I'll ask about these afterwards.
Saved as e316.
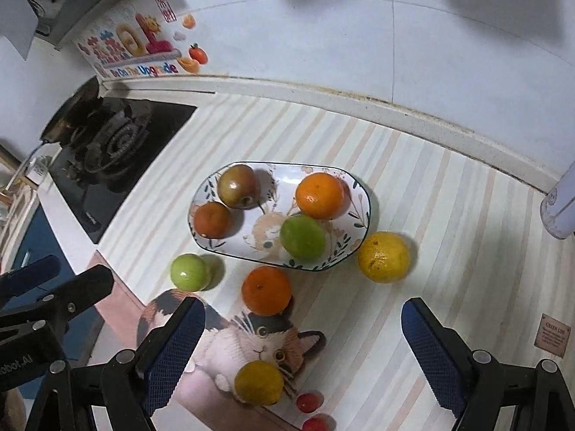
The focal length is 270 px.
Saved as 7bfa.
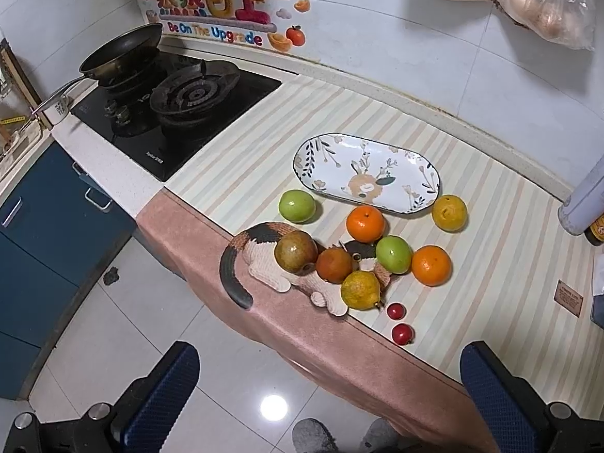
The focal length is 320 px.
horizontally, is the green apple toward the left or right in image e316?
Left
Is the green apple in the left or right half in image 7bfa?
Right
